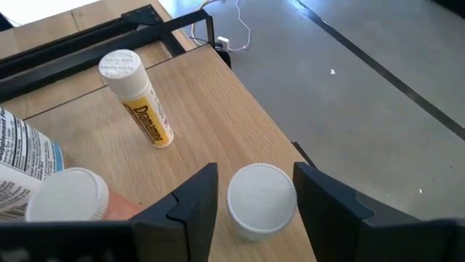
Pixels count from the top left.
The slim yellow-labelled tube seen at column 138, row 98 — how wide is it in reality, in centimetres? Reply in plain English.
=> The breadth of the slim yellow-labelled tube seen at column 138, row 98 is about 1.7 cm.
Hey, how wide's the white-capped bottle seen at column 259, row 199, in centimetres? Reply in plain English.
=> A grasp on the white-capped bottle seen at column 259, row 199 requires a jaw opening of about 2.6 cm.
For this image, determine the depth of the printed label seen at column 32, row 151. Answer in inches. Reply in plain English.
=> The z-distance from the camera to the printed label seen at column 32, row 151 is 5.1 in.
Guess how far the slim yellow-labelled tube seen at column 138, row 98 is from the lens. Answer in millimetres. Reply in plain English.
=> In camera coordinates, the slim yellow-labelled tube seen at column 138, row 98 has a depth of 114 mm.
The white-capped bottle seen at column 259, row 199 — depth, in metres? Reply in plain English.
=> The camera is separated from the white-capped bottle seen at column 259, row 199 by 0.086 m.
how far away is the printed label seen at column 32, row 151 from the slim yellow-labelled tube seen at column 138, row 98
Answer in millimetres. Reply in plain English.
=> From the slim yellow-labelled tube seen at column 138, row 98 to the printed label seen at column 32, row 151 it is 73 mm.
